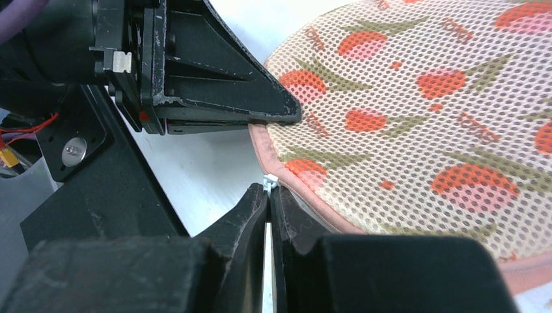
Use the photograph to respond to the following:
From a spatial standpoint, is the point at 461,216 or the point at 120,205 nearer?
the point at 461,216

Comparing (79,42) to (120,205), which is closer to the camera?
(79,42)

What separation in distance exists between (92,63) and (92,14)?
23mm

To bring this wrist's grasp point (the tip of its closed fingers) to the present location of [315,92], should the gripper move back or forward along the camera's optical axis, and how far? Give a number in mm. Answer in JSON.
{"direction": "forward", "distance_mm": 22}

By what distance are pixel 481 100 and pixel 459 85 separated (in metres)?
0.01

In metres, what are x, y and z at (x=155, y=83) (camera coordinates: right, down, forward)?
(-0.055, -0.034, 0.131)

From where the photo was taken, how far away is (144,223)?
234mm

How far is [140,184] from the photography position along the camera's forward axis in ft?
0.81

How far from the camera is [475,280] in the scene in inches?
1.20

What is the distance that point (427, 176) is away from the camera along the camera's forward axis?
0.13m

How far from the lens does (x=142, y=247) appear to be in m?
0.03

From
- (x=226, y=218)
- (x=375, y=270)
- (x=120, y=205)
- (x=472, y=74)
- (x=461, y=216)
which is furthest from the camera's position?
(x=120, y=205)

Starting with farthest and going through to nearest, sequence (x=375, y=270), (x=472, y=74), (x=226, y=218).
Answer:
(x=472, y=74)
(x=226, y=218)
(x=375, y=270)

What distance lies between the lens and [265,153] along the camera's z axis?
150 mm

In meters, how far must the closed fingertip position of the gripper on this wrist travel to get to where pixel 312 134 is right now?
0.04

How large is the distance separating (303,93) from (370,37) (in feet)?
0.18

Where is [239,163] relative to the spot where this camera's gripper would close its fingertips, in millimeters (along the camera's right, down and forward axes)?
(-25, -12, 76)

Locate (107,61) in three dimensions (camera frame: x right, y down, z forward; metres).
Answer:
(-0.069, -0.039, 0.117)

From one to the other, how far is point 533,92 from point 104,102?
332 mm

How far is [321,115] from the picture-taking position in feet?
0.54

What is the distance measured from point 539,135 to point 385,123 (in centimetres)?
6.3

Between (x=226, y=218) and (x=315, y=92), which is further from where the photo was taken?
(x=315, y=92)

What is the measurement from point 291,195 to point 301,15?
0.19m

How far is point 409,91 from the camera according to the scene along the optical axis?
0.505 ft

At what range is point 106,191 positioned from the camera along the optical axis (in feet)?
0.83

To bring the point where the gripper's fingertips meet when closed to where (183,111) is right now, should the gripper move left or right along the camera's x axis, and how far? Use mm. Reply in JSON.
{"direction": "left", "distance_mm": 44}

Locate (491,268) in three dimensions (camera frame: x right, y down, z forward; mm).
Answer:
(25, 13, 31)
